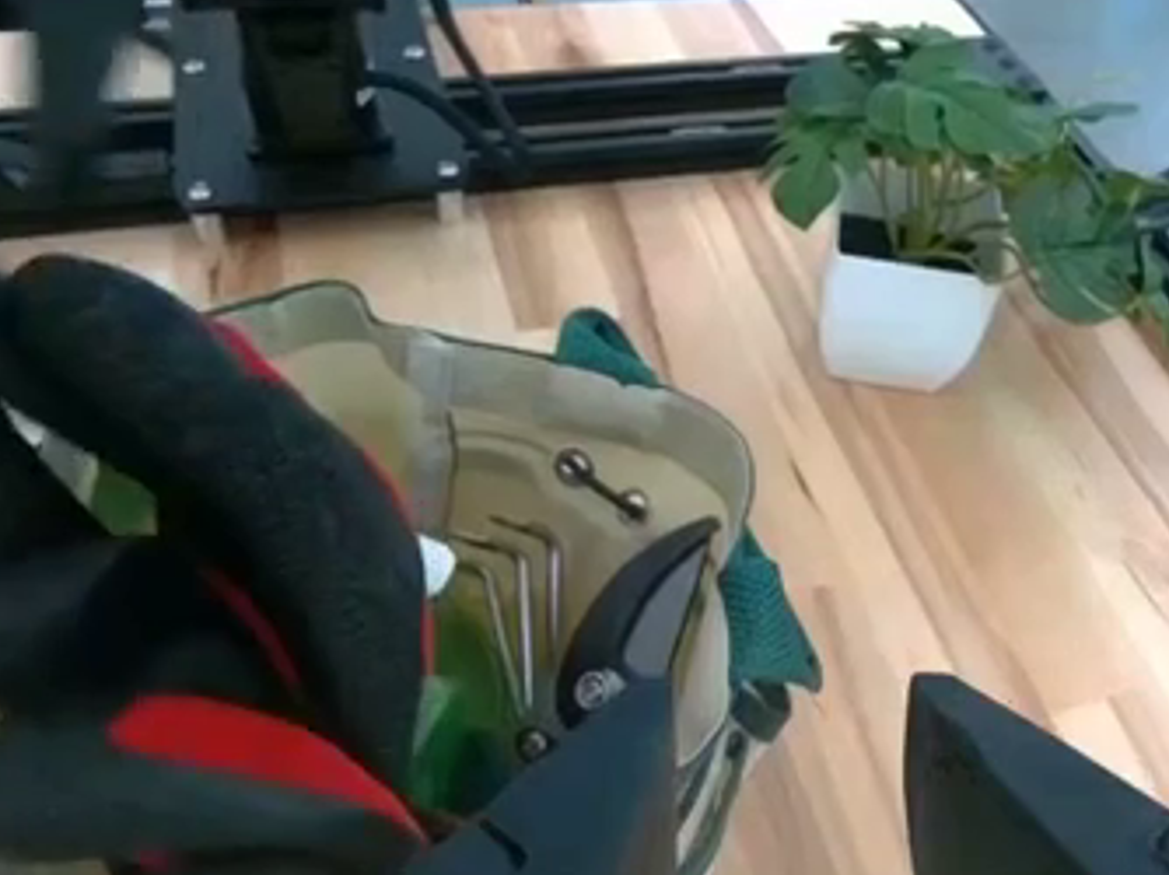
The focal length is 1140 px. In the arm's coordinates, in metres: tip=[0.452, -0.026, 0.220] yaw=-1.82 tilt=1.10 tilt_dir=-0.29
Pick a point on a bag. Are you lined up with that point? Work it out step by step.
Bag: pixel (463, 414)
Where the gripper would land if lowered vertically: below the picture
Offset right in the picture ≈ -0.060 m
Offset up in the picture ≈ 0.149 m
Picture right, in the arm's axes = (cos(yaw), sin(yaw)) = (cos(-1.82), sin(-1.82)) = (-0.247, -0.969)
Picture up, in the arm's axes = (-sin(yaw), cos(yaw)) = (0.969, -0.247)
Move = offset right × picture right + offset up × picture up = -0.060 × (-0.247, -0.969) + 0.149 × (0.969, -0.247) = (0.159, 0.021) m
Goal = tip + move = (0.452, -0.026) + (0.159, 0.021) = (0.611, -0.005) m
Distance to move = √(0.159² + 0.021²) = 0.160 m
Lined up (within 0.02 m)? 0.160 ≥ 0.02, so no
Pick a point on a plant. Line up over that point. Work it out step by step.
Plant: pixel (897, 120)
Where the gripper would land if lowered vertically: below the picture
Offset right in the picture ≈ 0.066 m
Offset up in the picture ≈ 0.300 m
Picture right, in the arm's axes = (cos(yaw), sin(yaw)) = (cos(-1.82), sin(-1.82)) = (-0.247, -0.969)
Picture up, in the arm's axes = (-sin(yaw), cos(yaw)) = (0.969, -0.247)
Move = offset right × picture right + offset up × picture up = 0.066 × (-0.247, -0.969) + 0.300 × (0.969, -0.247) = (0.274, -0.138) m
Goal = tip + move = (0.452, -0.026) + (0.274, -0.138) = (0.726, -0.164) m
Distance to move = √(0.274² + (-0.138)²) = 0.307 m
Already lined up (within 0.02 m)? 0.307 ≥ 0.02, so no
